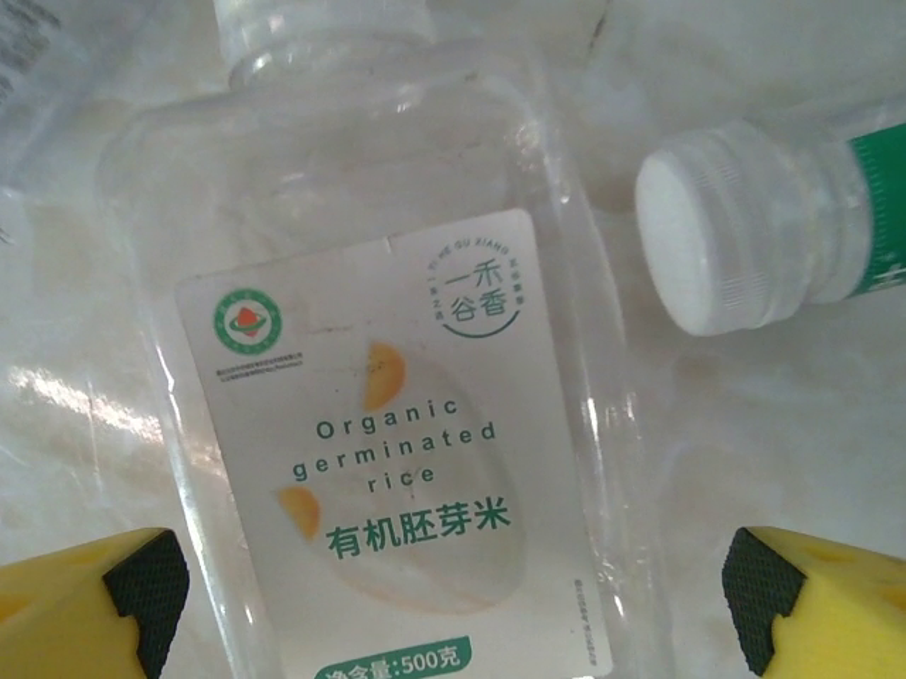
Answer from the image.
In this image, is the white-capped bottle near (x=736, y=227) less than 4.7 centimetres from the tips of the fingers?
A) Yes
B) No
B
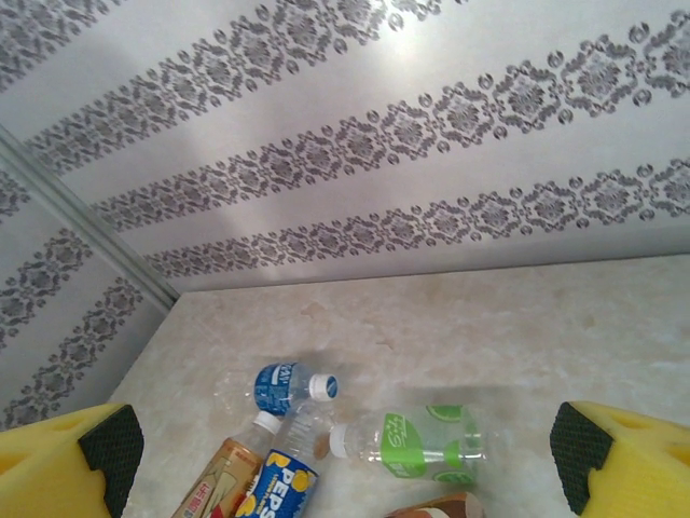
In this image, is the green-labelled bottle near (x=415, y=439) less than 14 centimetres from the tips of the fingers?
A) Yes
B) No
B
